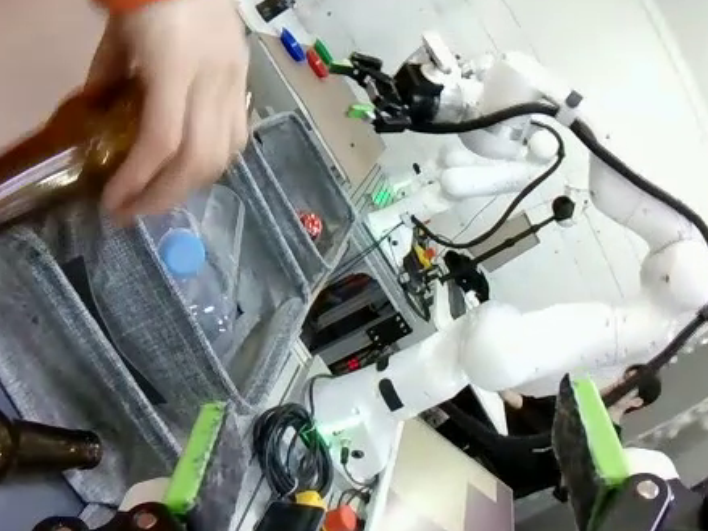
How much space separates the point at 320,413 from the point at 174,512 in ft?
2.92

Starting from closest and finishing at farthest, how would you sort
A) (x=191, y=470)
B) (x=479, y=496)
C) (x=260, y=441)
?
(x=191, y=470), (x=260, y=441), (x=479, y=496)

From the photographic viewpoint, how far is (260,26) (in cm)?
174.0

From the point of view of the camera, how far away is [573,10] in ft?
9.39

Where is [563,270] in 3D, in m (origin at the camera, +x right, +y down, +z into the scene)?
(1.279, 0.034, 3.414)

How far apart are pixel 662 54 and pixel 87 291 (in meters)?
3.35

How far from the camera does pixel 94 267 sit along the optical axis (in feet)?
1.26

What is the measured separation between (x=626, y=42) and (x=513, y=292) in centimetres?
162.8

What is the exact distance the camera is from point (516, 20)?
2.94 m

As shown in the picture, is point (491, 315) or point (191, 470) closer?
point (191, 470)

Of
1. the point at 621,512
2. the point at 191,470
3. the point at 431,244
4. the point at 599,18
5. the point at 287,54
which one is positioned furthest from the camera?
the point at 599,18

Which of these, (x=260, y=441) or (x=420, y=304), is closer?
(x=260, y=441)

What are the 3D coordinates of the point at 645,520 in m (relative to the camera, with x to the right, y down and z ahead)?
(0.050, 0.042, 0.083)

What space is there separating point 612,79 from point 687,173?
0.73 metres

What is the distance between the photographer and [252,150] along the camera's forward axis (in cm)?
70.7

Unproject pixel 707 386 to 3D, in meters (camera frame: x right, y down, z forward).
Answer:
(2.121, 0.721, 3.009)

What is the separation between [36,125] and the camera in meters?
0.48

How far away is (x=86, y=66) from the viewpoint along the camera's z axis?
0.60 m

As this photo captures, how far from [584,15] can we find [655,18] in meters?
0.43

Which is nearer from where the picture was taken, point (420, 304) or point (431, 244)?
point (420, 304)

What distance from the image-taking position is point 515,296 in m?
3.52

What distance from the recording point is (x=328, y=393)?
0.99m

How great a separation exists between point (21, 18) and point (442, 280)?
2079 mm
